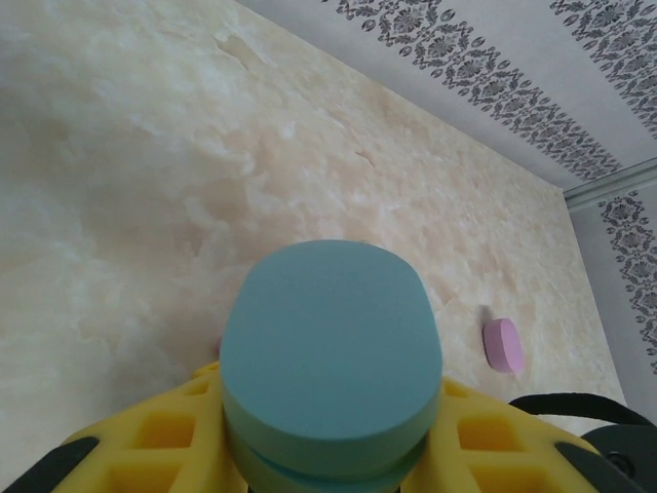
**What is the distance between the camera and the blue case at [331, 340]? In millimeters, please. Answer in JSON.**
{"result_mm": 72}

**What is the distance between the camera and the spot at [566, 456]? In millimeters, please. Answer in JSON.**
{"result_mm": 59}

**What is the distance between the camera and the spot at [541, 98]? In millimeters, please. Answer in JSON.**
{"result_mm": 557}

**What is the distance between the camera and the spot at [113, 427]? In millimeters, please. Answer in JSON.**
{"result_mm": 65}

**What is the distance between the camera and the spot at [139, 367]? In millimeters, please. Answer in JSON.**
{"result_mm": 221}

